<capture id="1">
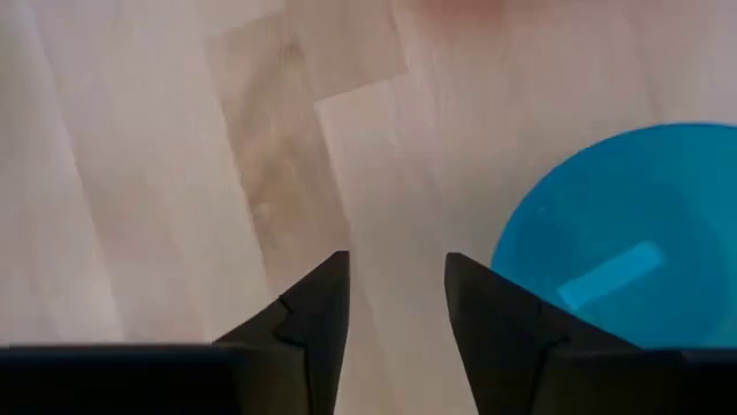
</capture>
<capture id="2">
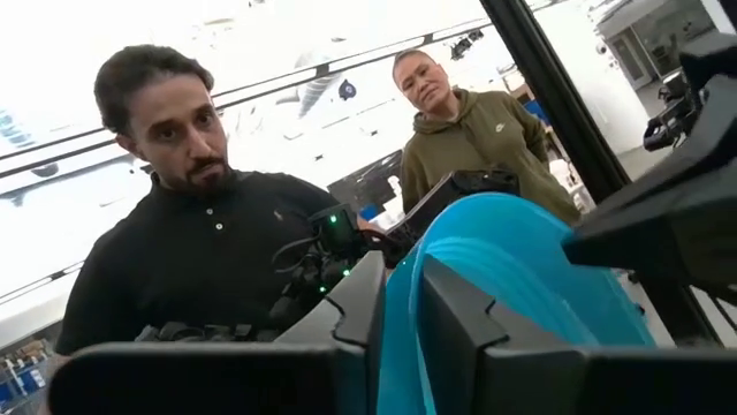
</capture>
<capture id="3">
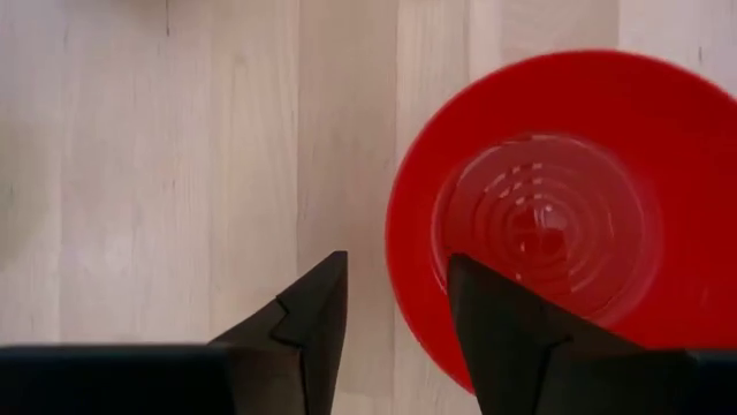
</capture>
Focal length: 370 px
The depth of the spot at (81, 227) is 7.6 inches.
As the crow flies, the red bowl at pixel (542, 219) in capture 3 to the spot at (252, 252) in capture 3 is 5.0 inches.
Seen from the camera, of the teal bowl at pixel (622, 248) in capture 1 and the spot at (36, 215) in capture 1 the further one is the spot at (36, 215) in capture 1.
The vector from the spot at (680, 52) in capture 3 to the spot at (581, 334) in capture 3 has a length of 5.6 inches.
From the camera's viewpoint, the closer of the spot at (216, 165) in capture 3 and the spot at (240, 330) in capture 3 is the spot at (240, 330) in capture 3.
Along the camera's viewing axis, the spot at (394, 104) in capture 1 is 6.4 inches out.
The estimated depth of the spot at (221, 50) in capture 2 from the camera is 98.5 inches.
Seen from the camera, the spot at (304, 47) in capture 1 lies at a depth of 6.6 inches.
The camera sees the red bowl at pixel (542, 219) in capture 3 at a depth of 5.8 inches.
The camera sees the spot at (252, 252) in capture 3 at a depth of 6.9 inches.
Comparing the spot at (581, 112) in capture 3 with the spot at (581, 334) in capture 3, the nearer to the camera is the spot at (581, 334) in capture 3.
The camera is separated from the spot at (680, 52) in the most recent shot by 5.6 inches.
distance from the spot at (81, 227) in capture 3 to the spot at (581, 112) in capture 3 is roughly 9.4 inches
